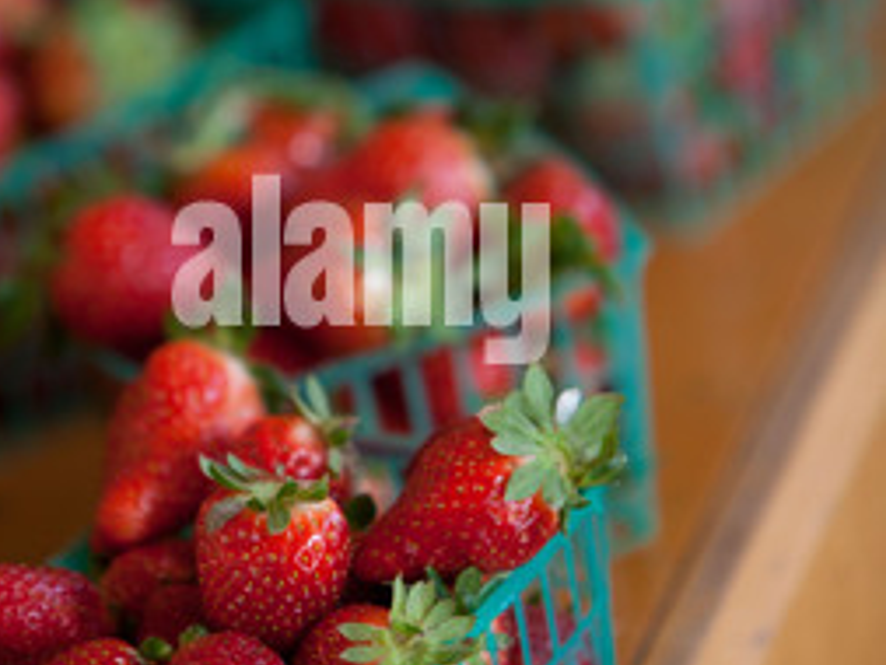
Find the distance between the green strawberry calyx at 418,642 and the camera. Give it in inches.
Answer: That's 26.5 inches.
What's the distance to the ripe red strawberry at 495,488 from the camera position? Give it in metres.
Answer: Depth: 0.695 metres.
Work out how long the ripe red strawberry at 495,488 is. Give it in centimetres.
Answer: It's about 5.7 centimetres long.
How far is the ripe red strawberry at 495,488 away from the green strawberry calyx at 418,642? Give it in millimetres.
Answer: Around 37 millimetres.
